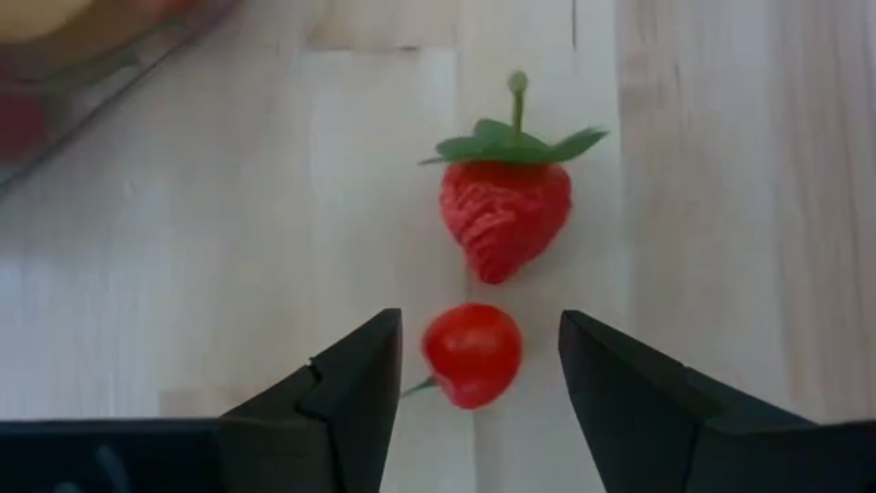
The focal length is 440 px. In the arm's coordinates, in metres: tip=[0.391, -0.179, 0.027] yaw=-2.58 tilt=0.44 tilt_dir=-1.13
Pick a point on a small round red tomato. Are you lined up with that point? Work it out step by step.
Small round red tomato: pixel (472, 355)
Spot straight below the gripper: (482, 328)
Gap right in the image ≈ -0.002 m
Gap up in the image ≈ -0.007 m
Image right, in the arm's axes = (cos(yaw), sin(yaw)) = (cos(-2.58), sin(-2.58)) = (-0.846, -0.533)
Image up, in the arm's axes = (-sin(yaw), cos(yaw)) = (0.533, -0.846)
Move = gap right * image right + gap up * image up = -0.002 * (-0.846, -0.533) + (-0.007) * (0.533, -0.846) = (-0.002, 0.007) m
Goal = tip + move = (0.391, -0.179) + (-0.002, 0.007) = (0.389, -0.172) m
Length of the move = sqrt((-0.002)^2 + 0.007^2) = 0.007 m
Lined up (within 0.02 m)? 0.007 < 0.02, so yes
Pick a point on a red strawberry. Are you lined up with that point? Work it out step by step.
Red strawberry: pixel (505, 206)
Spot straight below the gripper: (482, 328)
Gap right in the image ≈ 0.004 m
Gap up in the image ≈ 0.028 m
Image right, in the arm's axes = (cos(yaw), sin(yaw)) = (cos(-2.58), sin(-2.58)) = (-0.846, -0.533)
Image up, in the arm's axes = (-sin(yaw), cos(yaw)) = (0.533, -0.846)
Move = gap right * image right + gap up * image up = 0.004 * (-0.846, -0.533) + 0.028 * (0.533, -0.846) = (0.012, -0.026) m
Goal = tip + move = (0.391, -0.179) + (0.012, -0.026) = (0.403, -0.205) m
Length of the move = sqrt(0.012^2 + (-0.026)^2) = 0.029 m
Lined up (within 0.02 m)? 0.029 >= 0.02, so no
